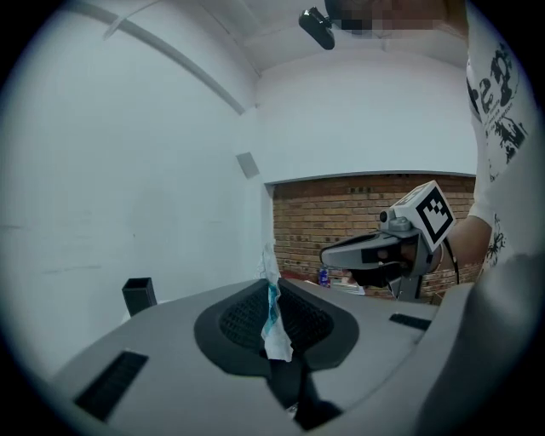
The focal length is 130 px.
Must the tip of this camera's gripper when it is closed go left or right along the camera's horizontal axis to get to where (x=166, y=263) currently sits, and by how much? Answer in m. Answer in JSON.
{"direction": "left", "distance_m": 0.591}

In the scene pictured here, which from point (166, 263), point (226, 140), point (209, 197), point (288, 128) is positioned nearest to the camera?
point (166, 263)

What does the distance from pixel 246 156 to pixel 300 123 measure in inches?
25.12

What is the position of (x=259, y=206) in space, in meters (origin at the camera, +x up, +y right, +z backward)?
(0.102, -0.122, -1.205)

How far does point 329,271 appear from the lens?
1.109 meters

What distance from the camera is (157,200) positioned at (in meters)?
0.550

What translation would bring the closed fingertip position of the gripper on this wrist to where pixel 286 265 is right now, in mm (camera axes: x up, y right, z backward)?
(-469, 148, -1233)

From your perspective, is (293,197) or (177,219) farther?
(293,197)

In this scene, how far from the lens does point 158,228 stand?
1.810ft

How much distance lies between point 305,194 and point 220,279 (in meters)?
1.092

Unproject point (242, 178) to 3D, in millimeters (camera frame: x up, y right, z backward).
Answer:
(382, -293, -1215)

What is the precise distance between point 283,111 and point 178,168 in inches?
47.60

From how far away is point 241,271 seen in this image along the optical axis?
45.30 inches

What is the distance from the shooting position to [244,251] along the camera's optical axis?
3.974 feet

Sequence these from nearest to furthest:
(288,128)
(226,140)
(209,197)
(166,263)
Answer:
(166,263) → (209,197) → (226,140) → (288,128)

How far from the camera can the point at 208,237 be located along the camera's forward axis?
851 mm

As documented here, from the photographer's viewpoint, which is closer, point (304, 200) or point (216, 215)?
point (216, 215)

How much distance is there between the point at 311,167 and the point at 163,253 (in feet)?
4.102

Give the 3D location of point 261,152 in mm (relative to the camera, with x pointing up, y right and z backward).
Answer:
(677, -108, -1265)

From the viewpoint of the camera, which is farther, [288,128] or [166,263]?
[288,128]

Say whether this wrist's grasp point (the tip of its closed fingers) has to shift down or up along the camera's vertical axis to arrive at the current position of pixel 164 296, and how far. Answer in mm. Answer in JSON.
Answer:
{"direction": "down", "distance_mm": 391}

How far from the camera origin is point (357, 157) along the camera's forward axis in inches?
36.16

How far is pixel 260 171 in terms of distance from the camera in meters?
1.230

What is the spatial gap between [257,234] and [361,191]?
1.056 meters

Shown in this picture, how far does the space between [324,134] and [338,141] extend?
0.147m

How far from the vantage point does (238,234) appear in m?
1.146

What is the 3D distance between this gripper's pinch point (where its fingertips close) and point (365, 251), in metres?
0.121
